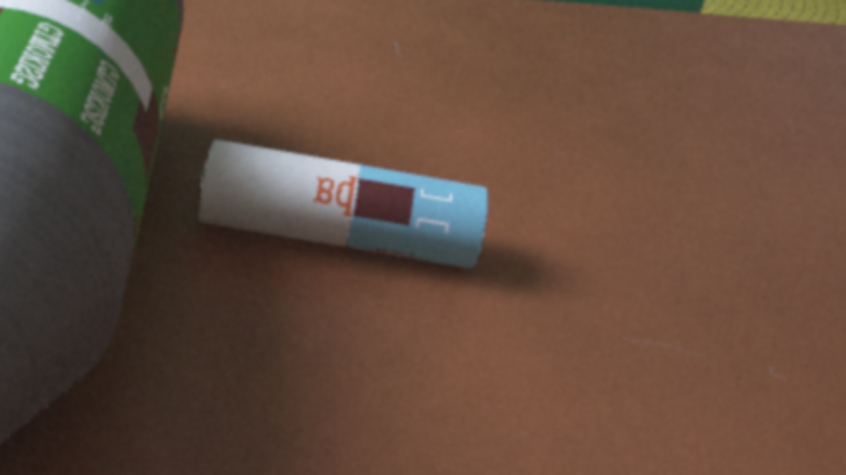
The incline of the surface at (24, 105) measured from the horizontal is 20 deg.
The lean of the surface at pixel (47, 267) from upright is 33 deg.
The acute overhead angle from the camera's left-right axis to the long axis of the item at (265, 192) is 0 deg.
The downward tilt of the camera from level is 31 deg.
